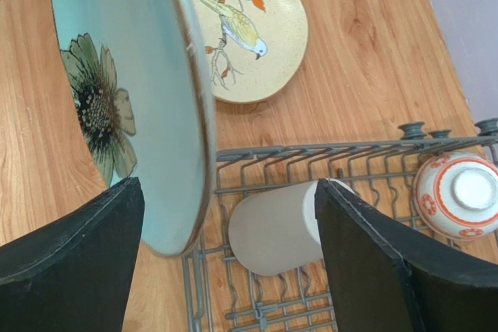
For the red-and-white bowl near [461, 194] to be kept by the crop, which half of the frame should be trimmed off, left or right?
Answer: left
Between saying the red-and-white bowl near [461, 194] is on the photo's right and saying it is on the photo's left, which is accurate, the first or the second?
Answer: the first
